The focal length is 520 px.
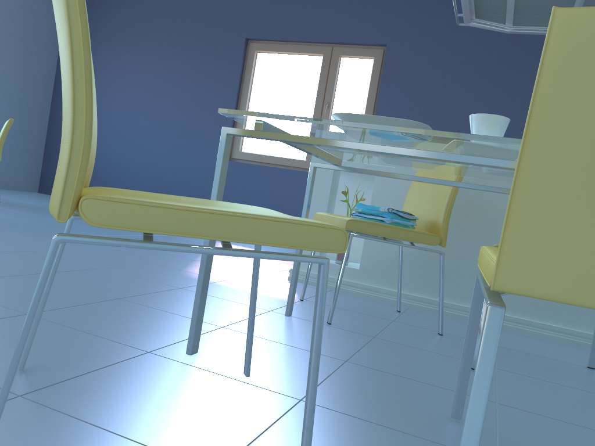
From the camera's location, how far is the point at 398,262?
2481mm

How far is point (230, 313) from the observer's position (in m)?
1.73

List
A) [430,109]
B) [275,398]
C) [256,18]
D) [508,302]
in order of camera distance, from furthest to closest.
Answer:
[256,18] → [430,109] → [508,302] → [275,398]

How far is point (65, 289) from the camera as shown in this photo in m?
1.68

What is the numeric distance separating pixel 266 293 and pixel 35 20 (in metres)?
5.26

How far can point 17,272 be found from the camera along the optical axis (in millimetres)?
1807

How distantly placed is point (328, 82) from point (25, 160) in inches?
144

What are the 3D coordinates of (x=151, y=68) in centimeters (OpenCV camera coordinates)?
(-161, -170, 568)

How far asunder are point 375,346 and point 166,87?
4708 mm

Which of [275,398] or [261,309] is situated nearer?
[275,398]

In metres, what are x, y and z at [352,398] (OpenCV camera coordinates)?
(0.12, 0.39, 1.13)

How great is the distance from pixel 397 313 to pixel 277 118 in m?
1.36

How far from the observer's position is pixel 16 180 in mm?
5931

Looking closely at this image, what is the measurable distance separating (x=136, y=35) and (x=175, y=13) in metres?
0.54

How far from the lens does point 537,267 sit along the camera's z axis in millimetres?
679

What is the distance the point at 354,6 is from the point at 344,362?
14.0 ft

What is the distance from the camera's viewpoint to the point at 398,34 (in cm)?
472

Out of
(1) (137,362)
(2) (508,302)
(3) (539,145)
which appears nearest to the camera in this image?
(3) (539,145)

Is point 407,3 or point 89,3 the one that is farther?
point 89,3

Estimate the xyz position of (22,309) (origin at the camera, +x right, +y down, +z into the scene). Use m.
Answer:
(-0.74, 0.23, 1.38)

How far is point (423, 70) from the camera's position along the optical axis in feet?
15.2

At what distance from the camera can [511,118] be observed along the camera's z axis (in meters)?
4.36

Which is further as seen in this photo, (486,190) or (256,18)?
(256,18)
